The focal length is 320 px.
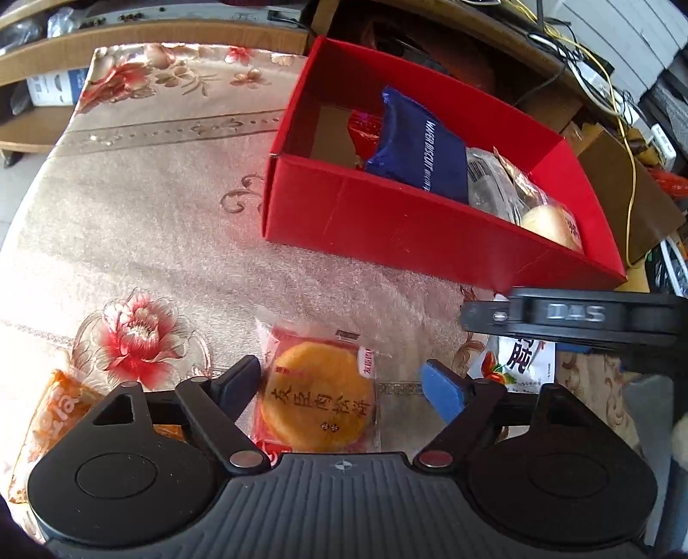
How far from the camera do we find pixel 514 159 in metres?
0.31

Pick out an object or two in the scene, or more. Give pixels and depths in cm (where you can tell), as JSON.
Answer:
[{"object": "orange packet", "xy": [47, 422]}, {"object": "red box", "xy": [399, 224], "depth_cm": 16.7}, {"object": "blue wafer pack", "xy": [424, 145], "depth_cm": 19.0}, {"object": "red-edged wrapper", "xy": [318, 400], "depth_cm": 13.6}, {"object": "white snack packet", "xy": [516, 361], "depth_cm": 19.3}]

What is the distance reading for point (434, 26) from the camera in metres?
0.33

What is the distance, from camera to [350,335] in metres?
0.18

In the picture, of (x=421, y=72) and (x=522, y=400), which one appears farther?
(x=421, y=72)

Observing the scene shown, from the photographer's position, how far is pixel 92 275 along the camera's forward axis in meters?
0.15

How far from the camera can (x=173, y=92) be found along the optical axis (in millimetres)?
232

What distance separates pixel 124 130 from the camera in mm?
197

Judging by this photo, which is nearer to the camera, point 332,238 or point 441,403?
point 441,403

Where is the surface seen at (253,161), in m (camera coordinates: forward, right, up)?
(0.217, -0.066, 0.094)

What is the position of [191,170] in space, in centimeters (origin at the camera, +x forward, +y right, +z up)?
(19.8, -10.7, 8.4)

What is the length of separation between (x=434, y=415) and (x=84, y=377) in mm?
199

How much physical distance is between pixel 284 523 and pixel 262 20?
41.0 cm

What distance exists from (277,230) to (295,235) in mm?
11

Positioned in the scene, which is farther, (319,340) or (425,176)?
(425,176)

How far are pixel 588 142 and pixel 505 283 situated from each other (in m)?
0.35

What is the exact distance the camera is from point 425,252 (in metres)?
0.19

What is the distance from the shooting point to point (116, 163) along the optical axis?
182mm
